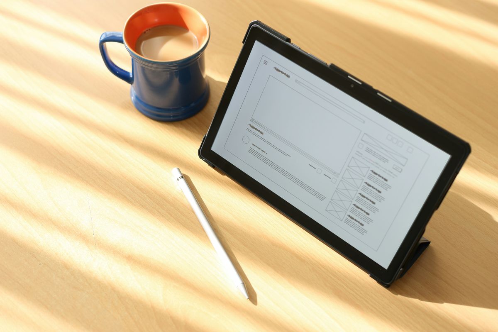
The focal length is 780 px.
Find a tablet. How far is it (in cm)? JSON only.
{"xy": [332, 152], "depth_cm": 74.2}
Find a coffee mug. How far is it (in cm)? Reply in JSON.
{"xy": [163, 76], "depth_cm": 80.9}
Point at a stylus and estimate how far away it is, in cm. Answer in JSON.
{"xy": [210, 233], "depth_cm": 77.1}
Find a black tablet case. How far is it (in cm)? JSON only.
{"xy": [333, 67], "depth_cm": 72.4}
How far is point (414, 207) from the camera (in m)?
0.708
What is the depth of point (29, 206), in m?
0.786
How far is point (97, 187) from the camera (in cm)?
80.3
